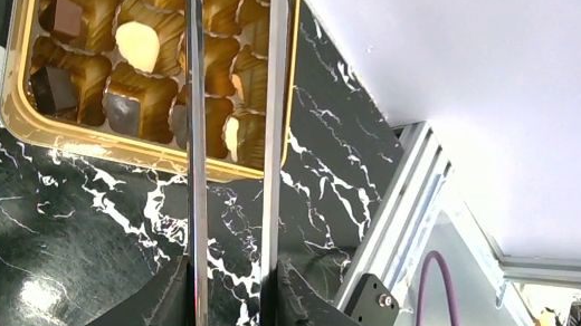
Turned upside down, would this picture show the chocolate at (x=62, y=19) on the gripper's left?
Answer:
no
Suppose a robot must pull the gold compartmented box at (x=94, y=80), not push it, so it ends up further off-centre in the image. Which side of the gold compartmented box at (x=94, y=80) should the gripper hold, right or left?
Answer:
left
